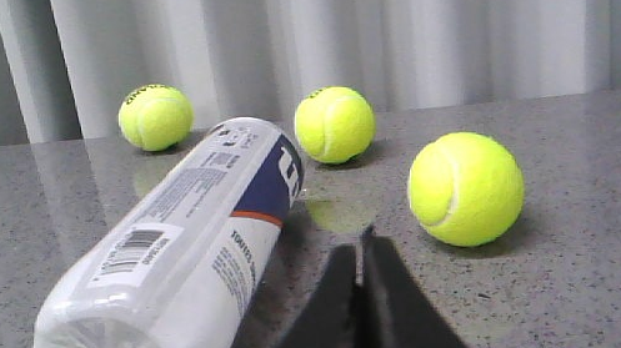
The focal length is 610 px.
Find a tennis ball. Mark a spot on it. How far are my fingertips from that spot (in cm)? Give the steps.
Where the fingertips would meet: at (368, 287), depth ≈ 11.7 cm
Tennis ball: at (465, 190), depth ≈ 33.7 cm
Forward = object depth − fingertip depth = 33.7 − 11.7 = 22.0 cm
Right of the fingertips ≈ 5.9 cm
Down from the fingertips ≈ 0.7 cm
Total distance = √(forward² + right² + down²) = √(22.0² + 5.9² + 0.7²) = 22.8 cm
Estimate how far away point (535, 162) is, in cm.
47.9
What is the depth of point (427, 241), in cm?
37.4
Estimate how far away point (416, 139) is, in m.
0.56
